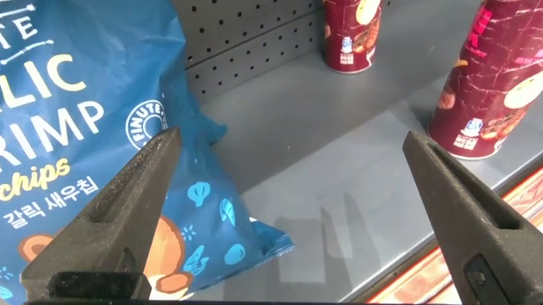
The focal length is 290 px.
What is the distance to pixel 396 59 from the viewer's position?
1.287 ft

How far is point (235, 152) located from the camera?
0.328 meters

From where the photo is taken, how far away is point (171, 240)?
18.2 centimetres

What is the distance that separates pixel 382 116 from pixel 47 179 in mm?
316

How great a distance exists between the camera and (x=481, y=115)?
0.235 m

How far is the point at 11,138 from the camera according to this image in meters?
0.138

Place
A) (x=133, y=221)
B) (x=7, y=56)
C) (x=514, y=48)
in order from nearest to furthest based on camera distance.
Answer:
1. (x=133, y=221)
2. (x=7, y=56)
3. (x=514, y=48)

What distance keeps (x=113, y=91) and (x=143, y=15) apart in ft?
0.222

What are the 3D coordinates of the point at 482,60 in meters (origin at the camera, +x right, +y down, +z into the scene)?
(0.154, -0.068, 0.209)

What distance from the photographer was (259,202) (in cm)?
28.6

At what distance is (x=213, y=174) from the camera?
8.08 inches

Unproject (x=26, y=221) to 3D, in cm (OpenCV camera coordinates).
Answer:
(-12.7, 3.6, 14.6)

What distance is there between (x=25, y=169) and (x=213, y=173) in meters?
0.105

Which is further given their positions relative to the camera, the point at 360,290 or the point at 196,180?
the point at 360,290

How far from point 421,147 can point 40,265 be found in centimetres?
12.5

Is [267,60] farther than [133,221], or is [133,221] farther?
[267,60]

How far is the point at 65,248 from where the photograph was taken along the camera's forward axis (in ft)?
0.227

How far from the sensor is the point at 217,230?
0.200 metres

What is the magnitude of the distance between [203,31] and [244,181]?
0.580 feet

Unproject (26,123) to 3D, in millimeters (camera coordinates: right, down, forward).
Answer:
(-123, -15, 141)

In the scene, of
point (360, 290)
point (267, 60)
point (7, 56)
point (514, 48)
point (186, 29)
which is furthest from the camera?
point (267, 60)

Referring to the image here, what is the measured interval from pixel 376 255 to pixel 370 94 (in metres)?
0.201

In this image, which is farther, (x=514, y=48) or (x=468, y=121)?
(x=468, y=121)
